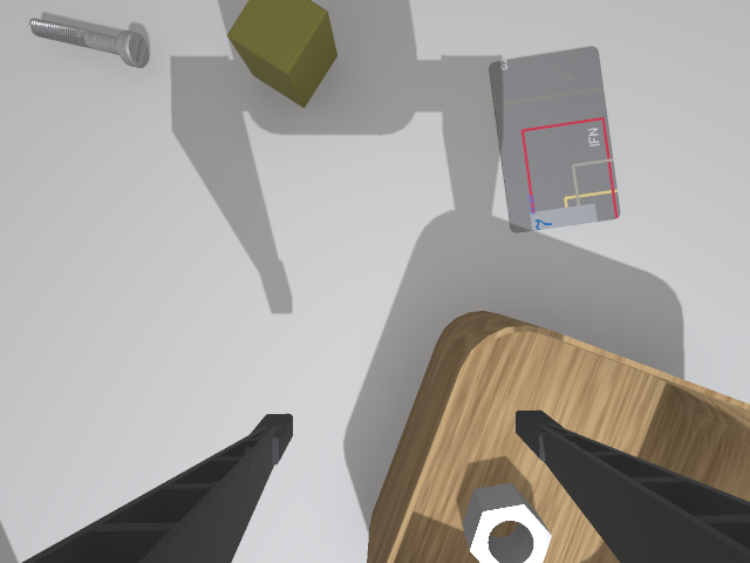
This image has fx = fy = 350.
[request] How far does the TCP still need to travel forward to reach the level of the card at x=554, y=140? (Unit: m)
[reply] ~0.043 meters.
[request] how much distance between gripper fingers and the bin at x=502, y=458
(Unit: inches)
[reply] ~3.0 inches.
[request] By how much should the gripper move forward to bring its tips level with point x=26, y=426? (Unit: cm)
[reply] ~5.4 centimeters.
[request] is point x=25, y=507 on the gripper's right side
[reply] No.
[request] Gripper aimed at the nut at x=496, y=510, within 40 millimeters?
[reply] No.
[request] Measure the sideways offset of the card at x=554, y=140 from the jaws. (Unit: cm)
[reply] 7.8 centimeters right.
